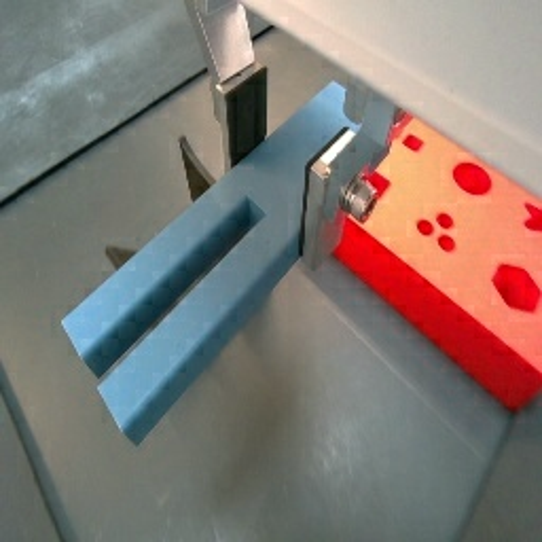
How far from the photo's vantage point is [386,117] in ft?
0.340

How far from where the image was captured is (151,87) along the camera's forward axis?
467 millimetres

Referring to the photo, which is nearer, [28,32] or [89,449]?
[89,449]

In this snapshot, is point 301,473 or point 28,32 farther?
point 28,32

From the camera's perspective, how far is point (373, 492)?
24.5 centimetres

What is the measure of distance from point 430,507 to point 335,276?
6.48 inches

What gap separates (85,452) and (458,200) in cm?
36.5

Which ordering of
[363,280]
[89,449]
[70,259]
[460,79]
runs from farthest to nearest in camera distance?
[70,259] → [363,280] → [89,449] → [460,79]

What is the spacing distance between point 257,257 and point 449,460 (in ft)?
0.725

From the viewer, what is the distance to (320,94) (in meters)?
0.178

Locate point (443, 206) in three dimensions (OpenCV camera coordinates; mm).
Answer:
(165, -45, 304)

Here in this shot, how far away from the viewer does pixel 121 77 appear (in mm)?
450

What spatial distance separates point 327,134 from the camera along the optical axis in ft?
0.537

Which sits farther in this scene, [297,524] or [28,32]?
[28,32]

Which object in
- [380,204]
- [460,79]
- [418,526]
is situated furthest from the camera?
[380,204]

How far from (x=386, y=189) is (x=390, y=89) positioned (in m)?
0.272

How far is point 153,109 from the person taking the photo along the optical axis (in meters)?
0.471

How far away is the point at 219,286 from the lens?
127mm

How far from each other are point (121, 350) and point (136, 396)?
0.023 meters

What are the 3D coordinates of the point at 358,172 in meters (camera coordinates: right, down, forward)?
(0.034, -0.027, 0.121)

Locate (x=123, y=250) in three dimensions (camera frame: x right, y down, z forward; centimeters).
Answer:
(-13.9, -1.5, 32.4)

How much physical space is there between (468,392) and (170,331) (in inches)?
10.46

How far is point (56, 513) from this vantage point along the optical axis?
0.806 feet
